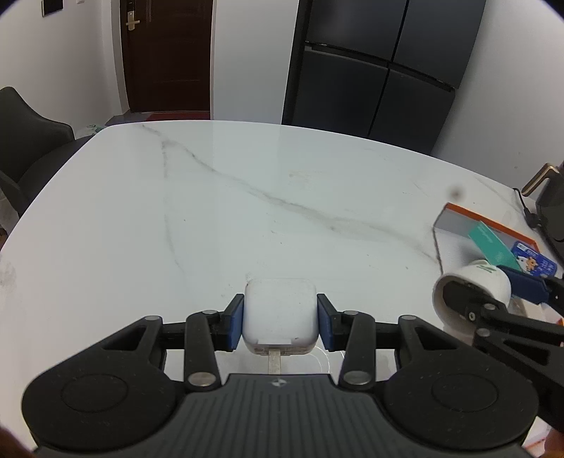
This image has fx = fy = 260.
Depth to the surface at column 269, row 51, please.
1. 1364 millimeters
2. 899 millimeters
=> 2
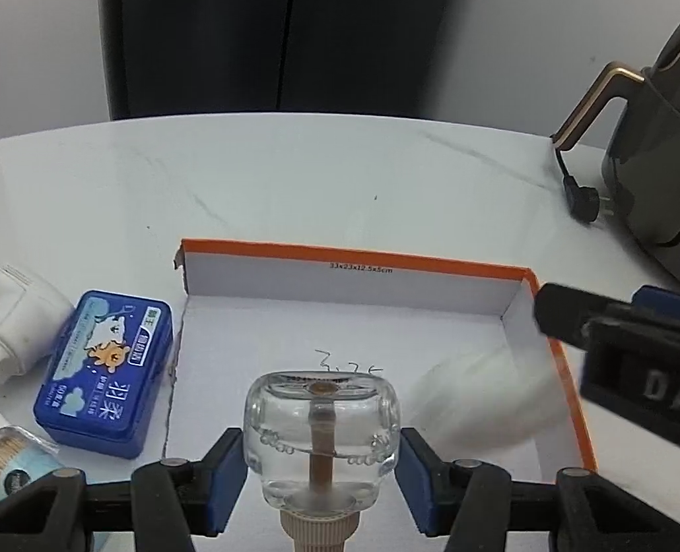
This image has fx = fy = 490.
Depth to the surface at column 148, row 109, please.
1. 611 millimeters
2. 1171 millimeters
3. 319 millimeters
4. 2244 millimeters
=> 2
